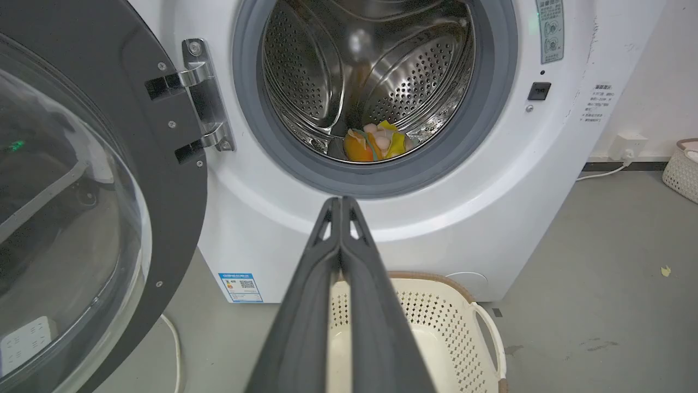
Question: Please report the distance between the lens and the spot at pixel (105, 339).
Answer: 21.1 centimetres

Question: Which of the two, the spot at pixel (520, 201) or the spot at pixel (223, 115), is further from the camera?
Answer: the spot at pixel (520, 201)

Question: Which one is farther, camera-wise: the spot at pixel (236, 281) or the spot at pixel (596, 51)?
Answer: the spot at pixel (236, 281)

Question: Does the spot at pixel (474, 142) sit beyond the 50 centimetres mark from the camera? Reply YES or NO.
Answer: NO

Question: Any idea how far the spot at pixel (474, 142) is from the spot at pixel (596, 51)?
Answer: 15.8 centimetres

